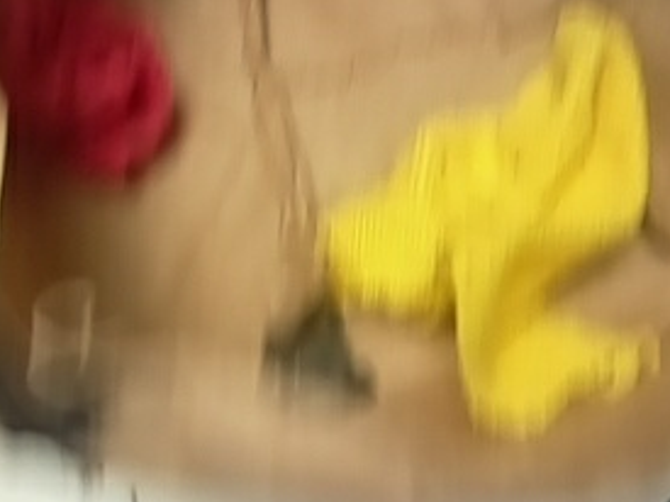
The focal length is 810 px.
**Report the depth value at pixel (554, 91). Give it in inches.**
I'd say 10 in.

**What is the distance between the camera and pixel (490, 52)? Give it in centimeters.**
Approximately 26 cm.

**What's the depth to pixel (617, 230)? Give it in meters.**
Close to 0.23 m.

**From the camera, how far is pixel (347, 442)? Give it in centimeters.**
Close to 13 cm.

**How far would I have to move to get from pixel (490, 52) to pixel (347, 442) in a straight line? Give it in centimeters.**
Straight line: 17 cm.

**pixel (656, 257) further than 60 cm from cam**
no

